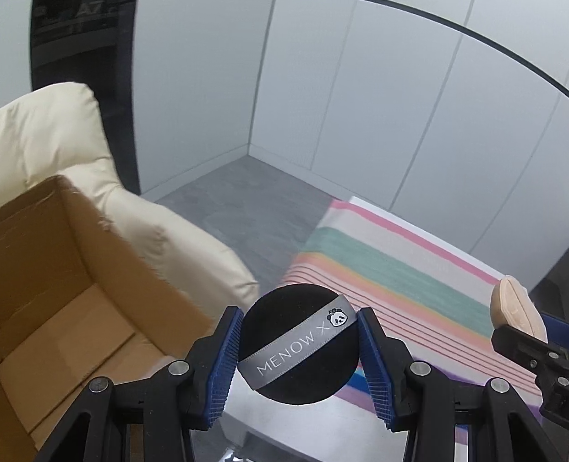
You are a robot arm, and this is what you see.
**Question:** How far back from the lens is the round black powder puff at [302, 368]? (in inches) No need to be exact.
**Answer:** Approx. 4 inches

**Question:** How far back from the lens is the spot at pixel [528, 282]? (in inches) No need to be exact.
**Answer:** Approx. 40 inches

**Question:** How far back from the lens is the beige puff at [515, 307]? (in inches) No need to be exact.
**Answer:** Approx. 5 inches

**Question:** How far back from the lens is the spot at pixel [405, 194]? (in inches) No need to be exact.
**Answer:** Approx. 49 inches

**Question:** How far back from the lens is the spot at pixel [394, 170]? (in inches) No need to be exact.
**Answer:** Approx. 48 inches

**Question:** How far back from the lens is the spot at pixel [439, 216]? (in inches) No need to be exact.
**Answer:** Approx. 47 inches

